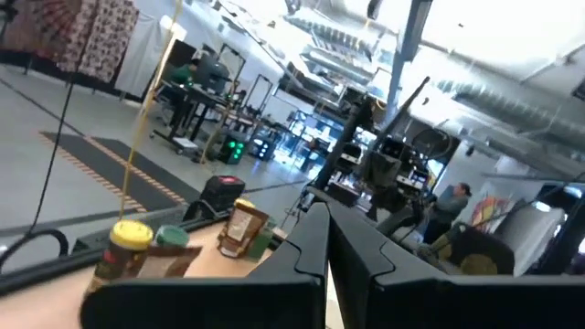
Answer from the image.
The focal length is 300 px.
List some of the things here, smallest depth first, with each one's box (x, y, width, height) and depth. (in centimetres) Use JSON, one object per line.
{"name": "brown pouch", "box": [137, 246, 65, 32], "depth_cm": 36.0}
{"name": "brown jar with yellow lid", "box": [86, 219, 68, 75], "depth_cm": 36.4}
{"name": "green lidded container", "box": [154, 226, 35, 21], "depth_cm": 41.9}
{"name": "black office chair", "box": [361, 152, 47, 70], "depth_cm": 54.3}
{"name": "brown jar with yellow lid", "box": [218, 198, 51, 60], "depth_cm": 65.5}
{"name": "green lidded container", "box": [246, 218, 30, 43], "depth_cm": 67.5}
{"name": "black floor mat", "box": [43, 133, 156, 78], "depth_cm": 256.9}
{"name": "black floor mat", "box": [93, 138, 106, 64], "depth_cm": 316.4}
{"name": "patterned cloth", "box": [3, 0, 78, 61], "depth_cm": 376.1}
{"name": "black desk", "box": [150, 83, 78, 71], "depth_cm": 397.5}
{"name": "patterned cloth", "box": [59, 0, 80, 82], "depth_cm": 438.2}
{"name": "black computer tower", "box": [217, 135, 29, 29], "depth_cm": 458.2}
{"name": "white curtain", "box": [115, 13, 52, 84], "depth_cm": 493.6}

